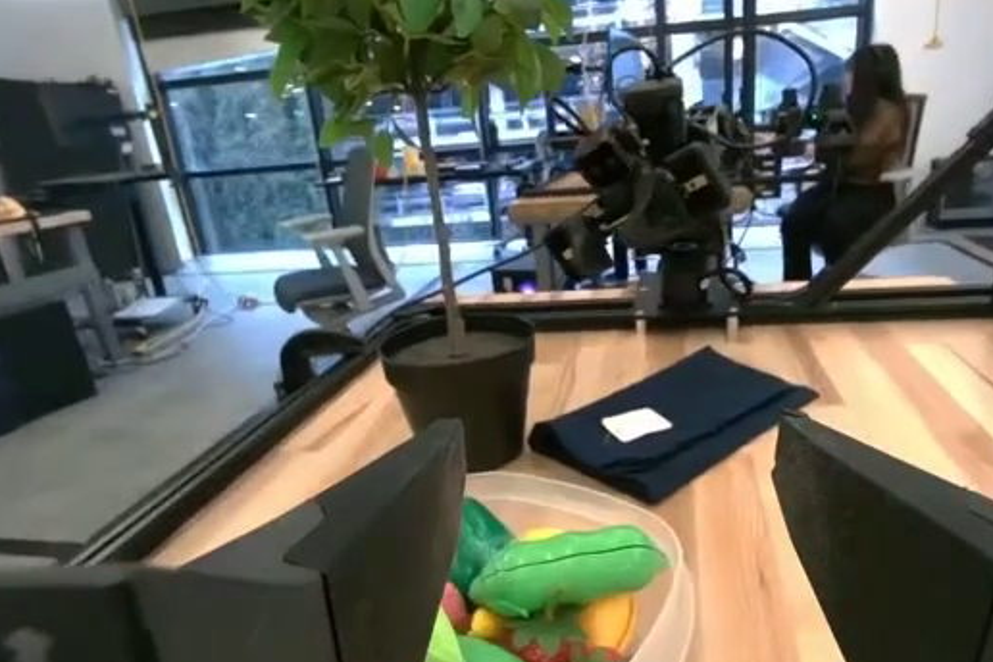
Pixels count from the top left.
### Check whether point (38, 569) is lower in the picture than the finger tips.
yes

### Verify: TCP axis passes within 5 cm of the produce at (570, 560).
no

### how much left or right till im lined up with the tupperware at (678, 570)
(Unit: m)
right 0.045

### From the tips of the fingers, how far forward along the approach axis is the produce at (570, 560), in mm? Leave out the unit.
132

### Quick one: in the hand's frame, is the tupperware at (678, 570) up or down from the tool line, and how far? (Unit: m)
down 0.141

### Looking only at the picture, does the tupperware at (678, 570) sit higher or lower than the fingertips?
lower

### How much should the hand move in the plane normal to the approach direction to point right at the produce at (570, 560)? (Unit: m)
left 0.004, down 0.136

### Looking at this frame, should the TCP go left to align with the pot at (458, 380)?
yes

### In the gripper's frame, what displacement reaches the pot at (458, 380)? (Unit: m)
left 0.079, down 0.121, forward 0.299

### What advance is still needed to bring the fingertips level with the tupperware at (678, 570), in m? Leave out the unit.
0.132

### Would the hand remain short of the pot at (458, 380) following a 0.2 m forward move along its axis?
yes

